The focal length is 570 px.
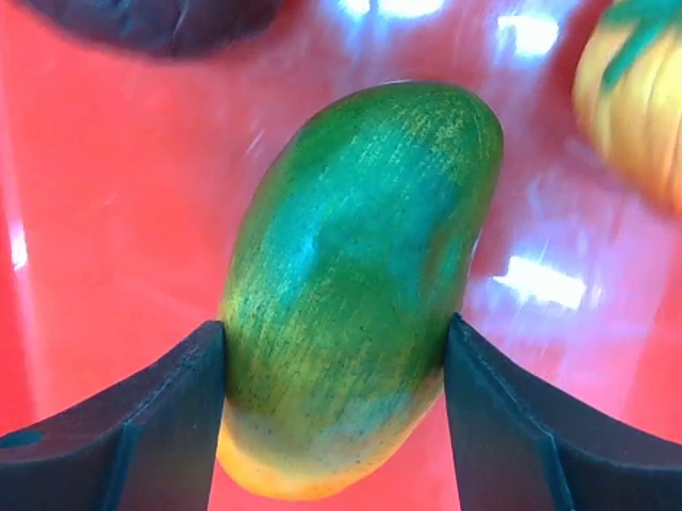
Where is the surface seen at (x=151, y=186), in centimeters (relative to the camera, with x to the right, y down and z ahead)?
(-6.5, -2.4, 19.5)

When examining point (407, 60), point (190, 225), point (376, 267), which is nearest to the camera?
point (376, 267)

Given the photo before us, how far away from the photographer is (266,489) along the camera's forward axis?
0.14 metres

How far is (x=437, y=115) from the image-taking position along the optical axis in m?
0.13

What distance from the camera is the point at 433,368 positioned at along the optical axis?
0.454 feet

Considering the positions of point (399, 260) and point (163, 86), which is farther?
point (163, 86)

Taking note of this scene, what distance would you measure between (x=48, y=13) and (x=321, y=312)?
0.09 metres

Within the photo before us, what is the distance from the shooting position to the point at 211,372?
107 mm

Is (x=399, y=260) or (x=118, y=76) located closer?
(x=399, y=260)

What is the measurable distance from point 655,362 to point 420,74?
12.0 centimetres

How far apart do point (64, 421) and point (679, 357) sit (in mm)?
181

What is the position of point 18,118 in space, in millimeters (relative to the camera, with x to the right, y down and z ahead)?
(-111, -47, 196)

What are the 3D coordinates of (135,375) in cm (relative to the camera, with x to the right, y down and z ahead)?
(-3.7, 2.2, 10.4)

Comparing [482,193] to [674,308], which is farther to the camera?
[674,308]

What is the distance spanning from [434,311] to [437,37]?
81 millimetres

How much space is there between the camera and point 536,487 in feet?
0.22

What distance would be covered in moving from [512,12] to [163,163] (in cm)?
11.8

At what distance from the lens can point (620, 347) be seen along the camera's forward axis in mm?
185

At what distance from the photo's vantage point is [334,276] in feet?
0.40

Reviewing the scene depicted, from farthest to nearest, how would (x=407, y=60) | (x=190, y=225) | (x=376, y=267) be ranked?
1. (x=190, y=225)
2. (x=407, y=60)
3. (x=376, y=267)

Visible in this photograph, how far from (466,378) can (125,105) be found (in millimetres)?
145

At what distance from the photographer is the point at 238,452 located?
0.450 ft

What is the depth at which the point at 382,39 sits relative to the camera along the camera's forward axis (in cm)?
16.6
